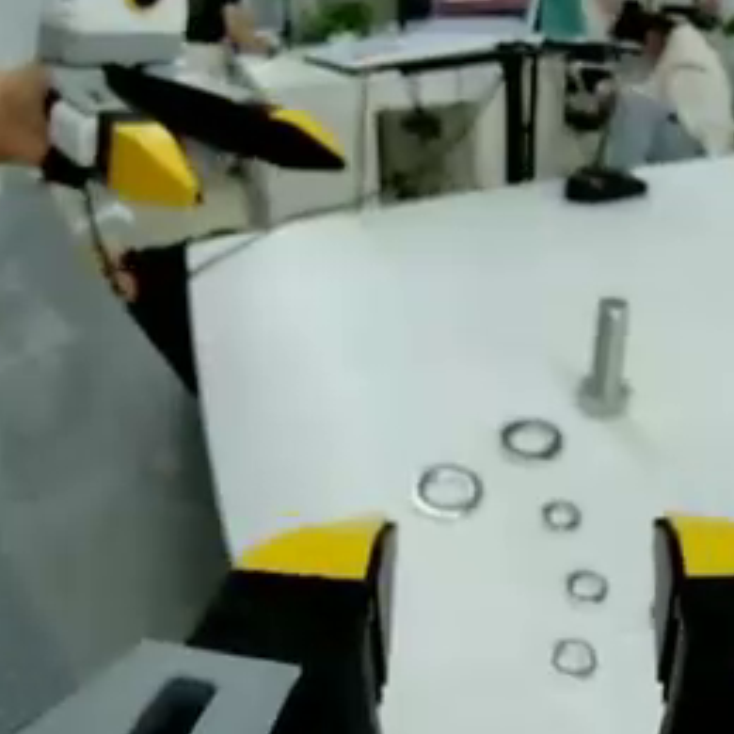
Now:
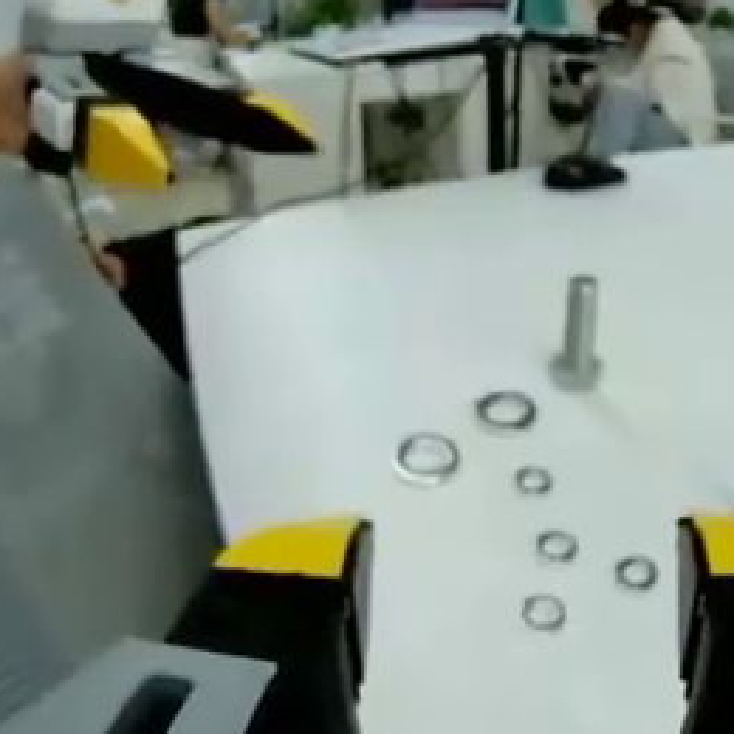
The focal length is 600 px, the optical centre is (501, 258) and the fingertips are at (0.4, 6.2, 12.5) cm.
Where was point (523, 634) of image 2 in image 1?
[551, 680]
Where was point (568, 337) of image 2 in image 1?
[596, 362]
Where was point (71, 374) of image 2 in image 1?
[85, 383]
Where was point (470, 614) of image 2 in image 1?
[494, 653]
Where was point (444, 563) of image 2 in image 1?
[469, 599]
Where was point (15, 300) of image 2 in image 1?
[25, 311]
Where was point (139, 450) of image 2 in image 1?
[149, 464]
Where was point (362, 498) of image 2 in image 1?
[383, 505]
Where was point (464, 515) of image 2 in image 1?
[488, 549]
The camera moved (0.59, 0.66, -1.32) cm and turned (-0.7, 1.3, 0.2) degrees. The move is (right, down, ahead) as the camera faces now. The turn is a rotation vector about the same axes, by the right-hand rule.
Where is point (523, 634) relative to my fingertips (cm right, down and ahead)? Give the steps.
Same point in image 1: (551, 680)
Lens distortion: too large to triangulate
Depth by eye ≈ 19.8 cm
Right of the camera ≈ 0.8 cm
Down from the camera ≈ 14.5 cm
Offset = (right, down, depth) - fingertips = (0.8, 14.5, 19.8) - (0.4, 6.2, 12.5) = (0.4, 8.3, 7.3) cm
Between the fingers? no
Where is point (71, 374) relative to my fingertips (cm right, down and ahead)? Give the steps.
Same point in image 1: (85, 383)
Lens distortion: too large to triangulate
Depth by eye ≈ 24.6 cm
Right of the camera ≈ -22.1 cm
Down from the camera ≈ 6.0 cm
Offset = (right, down, depth) - fingertips = (-22.1, 6.0, 24.6) - (0.4, 6.2, 12.5) = (-22.5, -0.2, 12.1) cm
Between the fingers? no
